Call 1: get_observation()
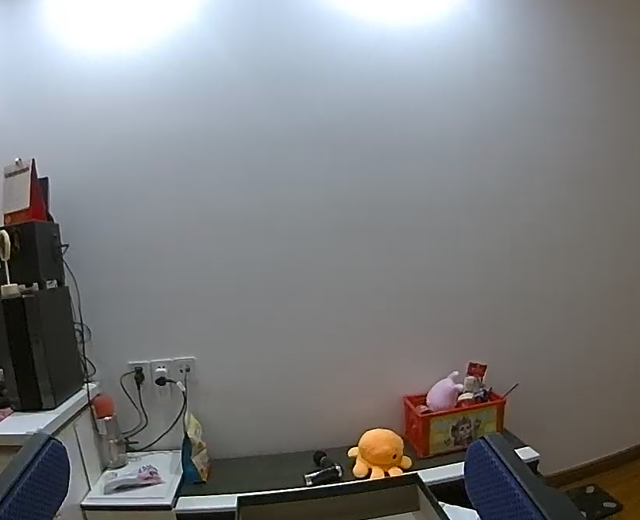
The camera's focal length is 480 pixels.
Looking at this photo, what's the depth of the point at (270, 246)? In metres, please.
Roughly 1.6 m from the viewpoint.
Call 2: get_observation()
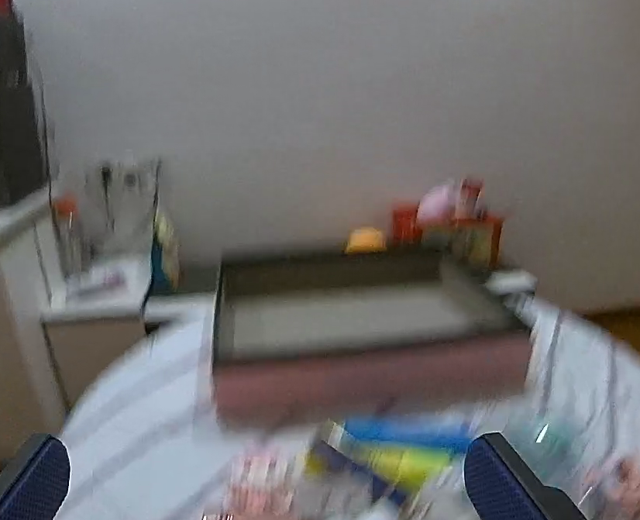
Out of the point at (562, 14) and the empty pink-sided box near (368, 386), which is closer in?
The empty pink-sided box near (368, 386) is nearer.
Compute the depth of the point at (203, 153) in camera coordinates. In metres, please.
Looks like 1.5 m.
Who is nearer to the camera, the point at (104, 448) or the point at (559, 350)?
Going with the point at (104, 448).
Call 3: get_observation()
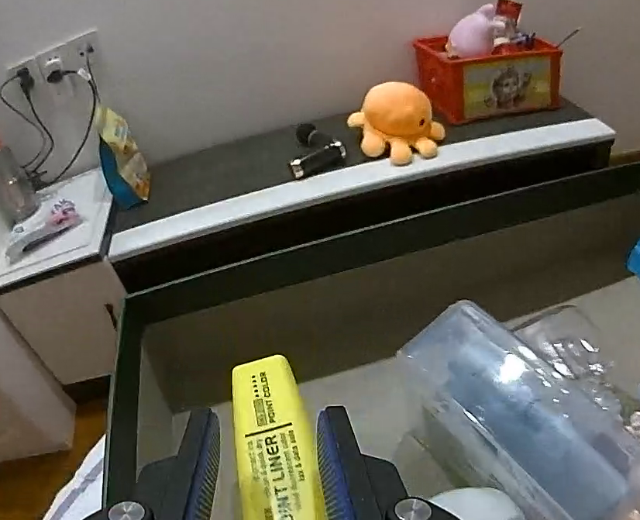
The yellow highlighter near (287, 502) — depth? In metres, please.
Depth: 0.1 m.
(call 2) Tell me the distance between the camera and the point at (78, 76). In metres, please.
I'd say 1.3 m.
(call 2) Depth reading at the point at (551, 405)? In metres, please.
Roughly 0.4 m from the viewpoint.
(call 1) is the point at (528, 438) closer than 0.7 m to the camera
Nope.
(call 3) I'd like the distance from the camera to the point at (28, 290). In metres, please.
0.8 m, roughly.
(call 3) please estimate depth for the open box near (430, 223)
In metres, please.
Around 0.2 m.
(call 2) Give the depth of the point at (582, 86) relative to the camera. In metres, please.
1.6 m or so.
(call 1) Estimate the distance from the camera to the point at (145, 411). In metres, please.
About 1.6 m.
